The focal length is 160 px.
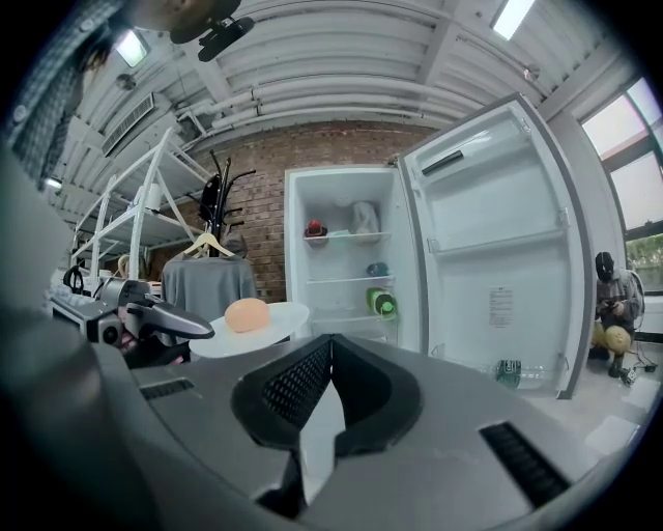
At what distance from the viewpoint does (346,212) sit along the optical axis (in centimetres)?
90.7

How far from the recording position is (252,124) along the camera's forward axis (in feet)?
4.020

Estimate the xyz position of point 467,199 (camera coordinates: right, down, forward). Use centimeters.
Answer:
(37.1, -16.9, 33.8)

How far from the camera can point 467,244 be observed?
0.339 metres

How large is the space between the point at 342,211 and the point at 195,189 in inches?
53.56

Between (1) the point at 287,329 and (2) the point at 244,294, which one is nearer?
(1) the point at 287,329

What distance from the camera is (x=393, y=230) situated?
67.8cm

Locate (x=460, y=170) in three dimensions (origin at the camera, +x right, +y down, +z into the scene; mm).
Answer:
(362, -257, 336)

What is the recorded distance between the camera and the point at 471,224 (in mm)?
331

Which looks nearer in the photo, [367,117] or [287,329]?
[287,329]

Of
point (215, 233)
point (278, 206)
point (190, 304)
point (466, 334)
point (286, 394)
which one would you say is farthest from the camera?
point (278, 206)

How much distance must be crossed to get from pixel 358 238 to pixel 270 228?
726 mm

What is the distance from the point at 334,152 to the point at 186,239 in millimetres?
1478

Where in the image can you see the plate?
(277, 317)

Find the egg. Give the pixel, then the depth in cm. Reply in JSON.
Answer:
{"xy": [246, 313], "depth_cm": 17.3}

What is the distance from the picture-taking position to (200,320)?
5.89 inches

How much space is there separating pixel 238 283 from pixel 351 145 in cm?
140.9

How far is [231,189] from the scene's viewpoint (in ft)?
3.950

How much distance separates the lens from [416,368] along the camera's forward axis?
0.061 metres
